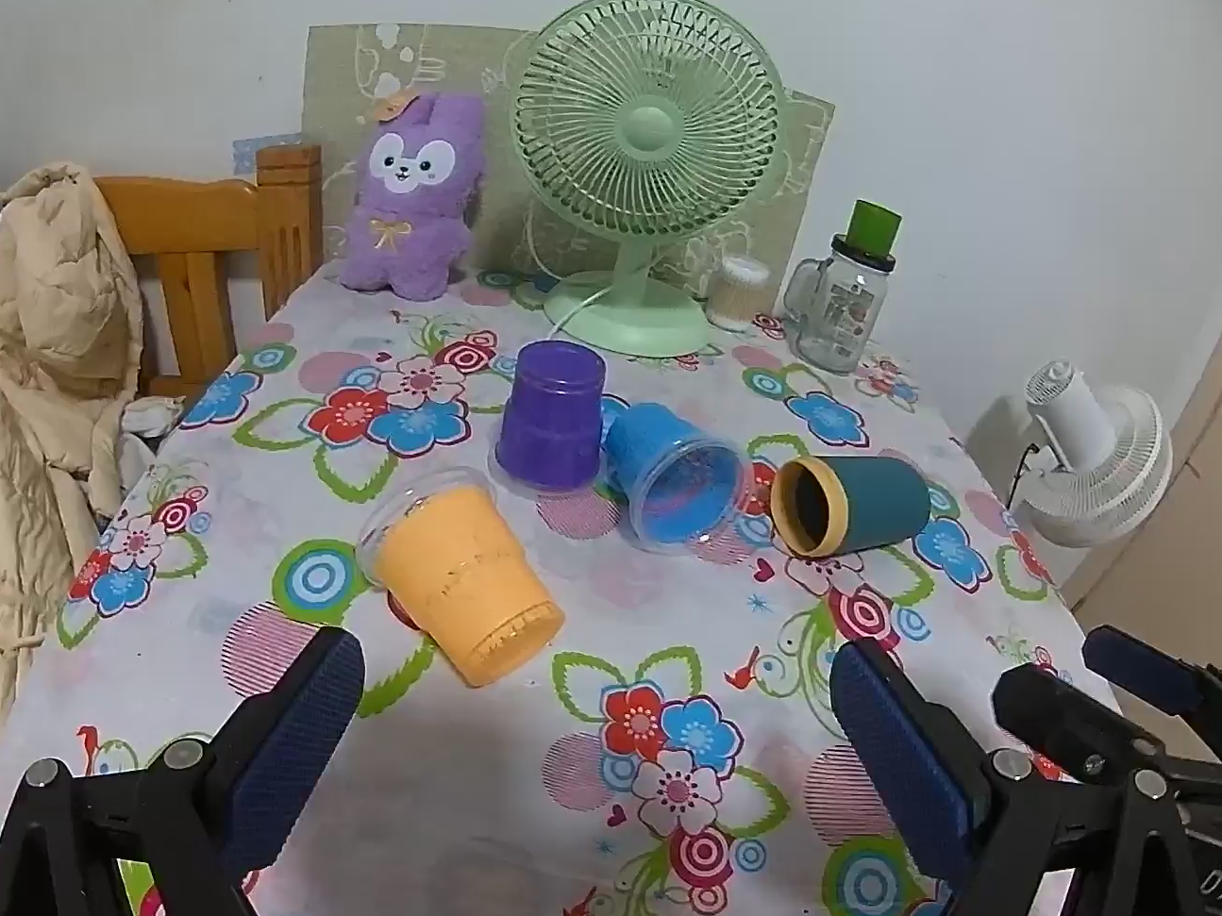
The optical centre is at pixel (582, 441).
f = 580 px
Query: Please provide the camera-relative position of the green lid as an (x, y, z) triple in cm, using the convention x forward, y right, z down.
Result: (50.8, 28.6, -24.4)
Query: From the gripper camera's point of view, where exactly is the purple plush toy? Please answer with x, y, z in cm using the axes x forward, y right, z down.
Result: (50.0, -16.8, -29.4)
Query: Identify the green fan and give its position relative to the camera as x, y, z in cm, using the axes x forward, y right, z down.
Result: (36.0, 3.9, -26.3)
